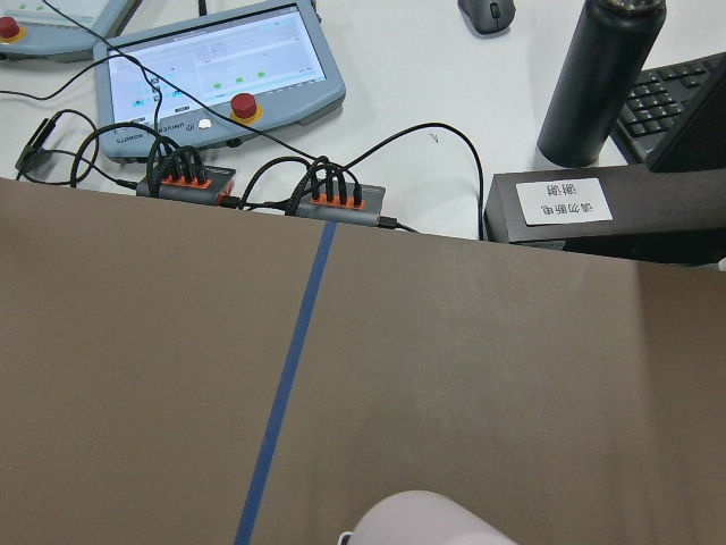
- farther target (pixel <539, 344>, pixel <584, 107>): pixel <584, 107>
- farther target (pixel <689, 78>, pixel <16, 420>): pixel <689, 78>
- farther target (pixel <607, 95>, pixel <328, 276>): pixel <607, 95>
